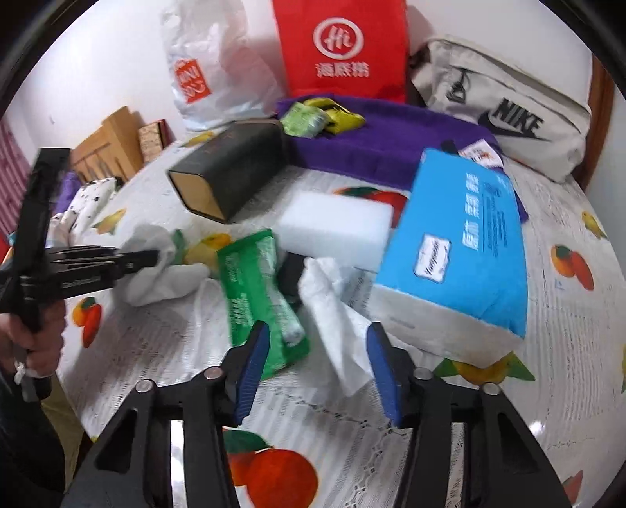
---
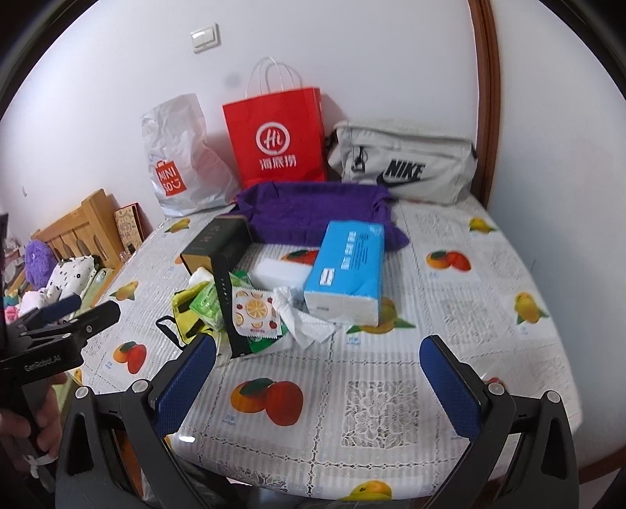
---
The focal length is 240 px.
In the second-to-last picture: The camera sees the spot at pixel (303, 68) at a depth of 0.341 m.
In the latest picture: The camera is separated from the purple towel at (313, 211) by 0.526 m.
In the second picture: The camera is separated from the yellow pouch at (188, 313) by 0.297 m.
